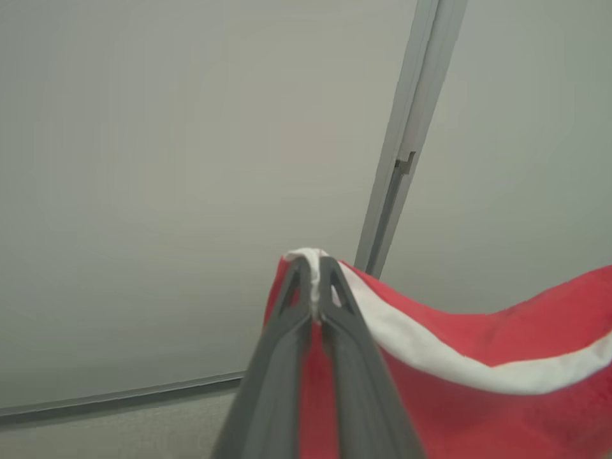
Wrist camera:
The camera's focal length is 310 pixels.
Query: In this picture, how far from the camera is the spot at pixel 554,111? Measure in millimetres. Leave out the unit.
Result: 492
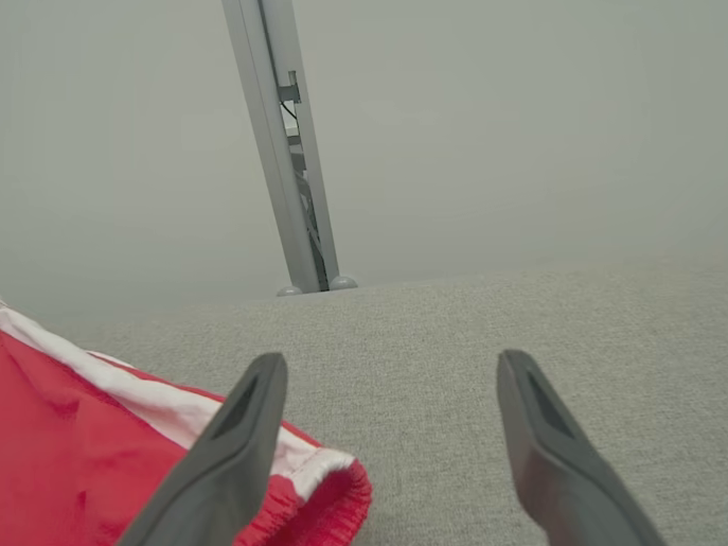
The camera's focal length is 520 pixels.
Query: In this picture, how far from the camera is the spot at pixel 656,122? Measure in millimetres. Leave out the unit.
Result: 616
